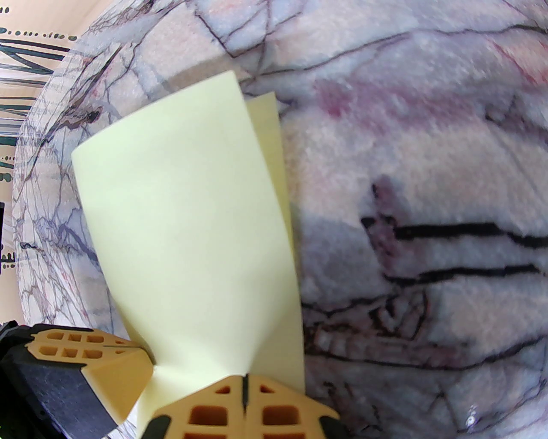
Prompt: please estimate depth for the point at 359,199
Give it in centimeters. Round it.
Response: 7 cm

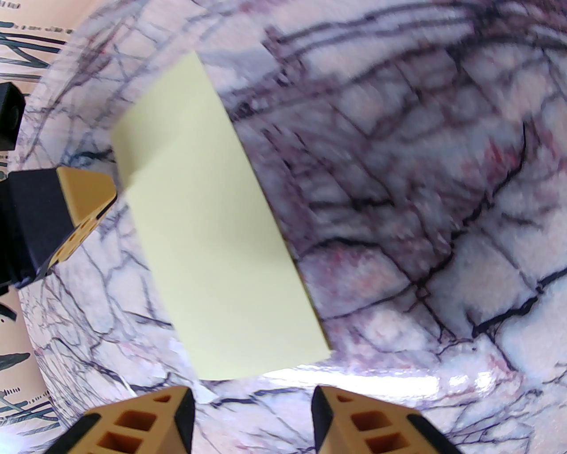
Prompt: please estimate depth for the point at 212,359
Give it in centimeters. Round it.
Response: 17 cm

